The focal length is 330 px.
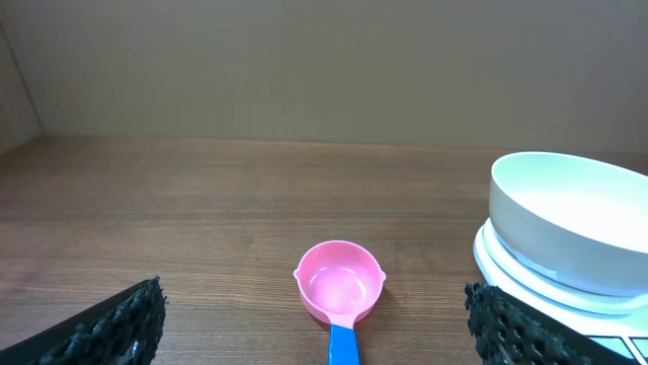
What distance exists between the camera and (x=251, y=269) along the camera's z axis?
0.336 metres

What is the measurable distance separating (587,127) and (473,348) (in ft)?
1.804

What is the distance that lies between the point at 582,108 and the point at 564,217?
0.359 m

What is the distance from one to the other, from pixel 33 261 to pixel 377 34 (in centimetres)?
53.7

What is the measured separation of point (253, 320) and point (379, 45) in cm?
45.5

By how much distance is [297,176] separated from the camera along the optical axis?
50.4 cm

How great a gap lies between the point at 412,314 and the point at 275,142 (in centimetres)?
41.1

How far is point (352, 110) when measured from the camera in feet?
1.947

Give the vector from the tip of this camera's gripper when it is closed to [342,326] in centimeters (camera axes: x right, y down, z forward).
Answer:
(1.5, 7.8, 16.0)

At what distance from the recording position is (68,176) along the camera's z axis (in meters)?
0.484

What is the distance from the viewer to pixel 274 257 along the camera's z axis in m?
0.352

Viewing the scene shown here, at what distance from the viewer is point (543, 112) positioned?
1.930ft

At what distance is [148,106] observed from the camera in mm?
597

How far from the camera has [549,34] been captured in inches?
20.62

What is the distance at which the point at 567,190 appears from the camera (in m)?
0.353

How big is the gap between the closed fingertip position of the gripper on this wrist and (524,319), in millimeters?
51

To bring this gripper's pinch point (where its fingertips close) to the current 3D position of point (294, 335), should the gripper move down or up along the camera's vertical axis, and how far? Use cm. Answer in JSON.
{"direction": "down", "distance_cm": 9.2}

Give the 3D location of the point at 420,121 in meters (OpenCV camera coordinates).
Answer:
(0.176, -0.114, 0.601)

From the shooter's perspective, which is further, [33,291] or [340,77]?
[340,77]

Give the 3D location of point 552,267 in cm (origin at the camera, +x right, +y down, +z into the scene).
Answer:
(18.5, 6.8, 26.4)

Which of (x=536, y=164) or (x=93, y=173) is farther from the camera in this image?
(x=93, y=173)

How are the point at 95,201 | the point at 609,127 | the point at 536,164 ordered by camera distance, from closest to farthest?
the point at 536,164 → the point at 95,201 → the point at 609,127

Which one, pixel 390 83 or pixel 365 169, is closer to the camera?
pixel 365 169

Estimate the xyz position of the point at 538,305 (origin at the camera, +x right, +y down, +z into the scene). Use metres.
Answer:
(0.182, 0.104, 0.277)

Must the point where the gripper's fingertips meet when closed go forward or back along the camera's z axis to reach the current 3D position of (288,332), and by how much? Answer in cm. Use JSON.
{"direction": "forward", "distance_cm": 18.0}

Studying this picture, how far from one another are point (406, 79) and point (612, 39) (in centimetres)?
33.0

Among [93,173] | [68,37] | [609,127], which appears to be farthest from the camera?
[609,127]
